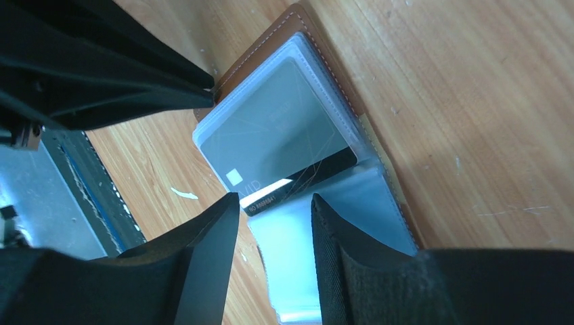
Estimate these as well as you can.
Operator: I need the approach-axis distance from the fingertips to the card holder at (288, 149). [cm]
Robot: 1.6
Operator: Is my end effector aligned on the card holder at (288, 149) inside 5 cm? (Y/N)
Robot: Y
